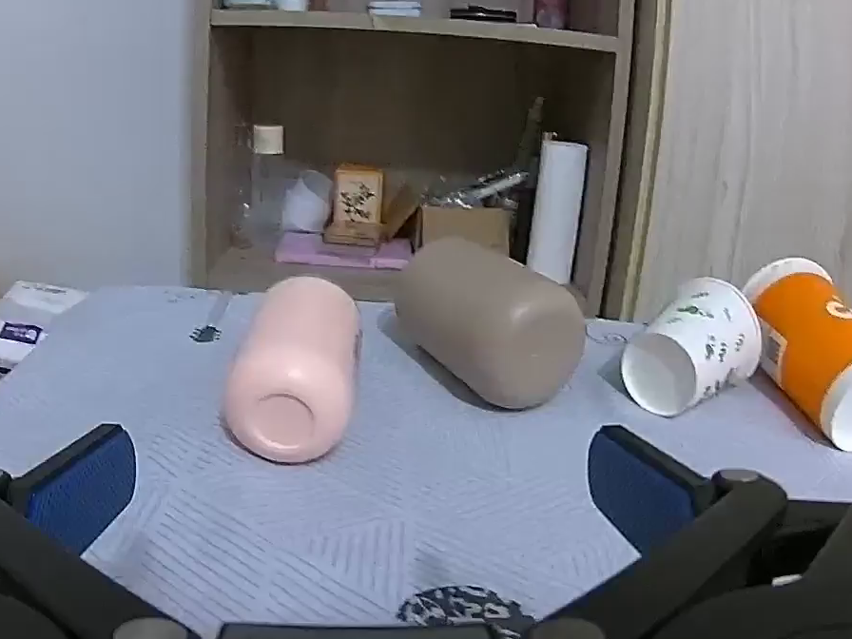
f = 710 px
Which sits further from the lens, the brown bottle near (506,328) or the cloth near (448,504)? Answer: The brown bottle.
From where the camera stands, is the wardrobe near (818,118) or the white paper cup near (702,345) closer? Answer: Looks like the white paper cup.
What width must the gripper clear to close on the pink bottle near (289,393)? Answer: 56 millimeters wide.
How much is the width of the brown bottle near (506,328)? Answer: 71 millimeters wide.
